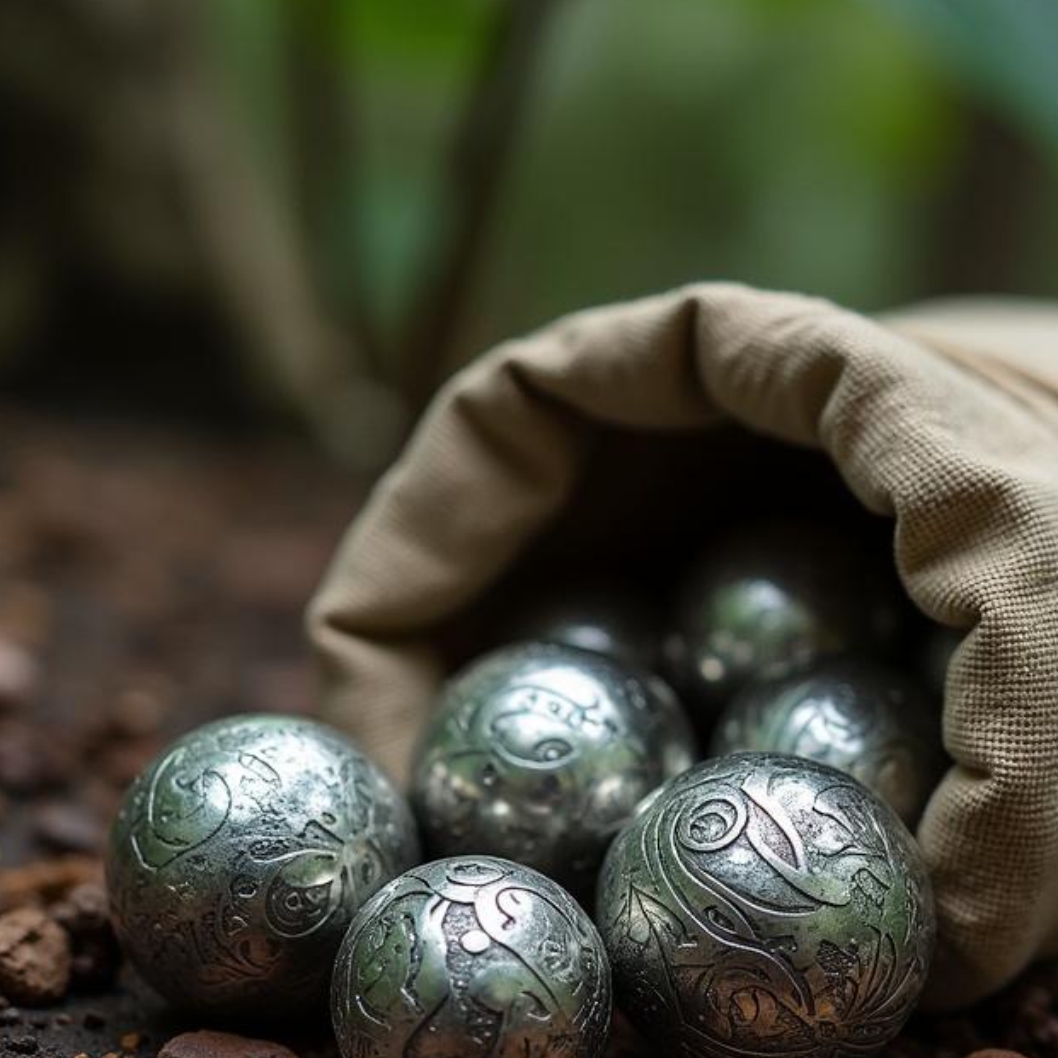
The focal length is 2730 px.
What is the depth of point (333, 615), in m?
0.43
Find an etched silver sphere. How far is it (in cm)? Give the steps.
Position in the image: (767, 919)
Edge pixels: (639, 811), (893, 1035)
Span in pixels = sqrt((893 - 639)^2 + (1035 - 811)^2) = 339 px
Physical span ≈ 4.4 cm
Depth = focal length * physical span / span in pixels = 2730 * 4.4 / 339 = 35.4 cm
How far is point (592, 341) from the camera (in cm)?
41.3
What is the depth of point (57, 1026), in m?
0.37
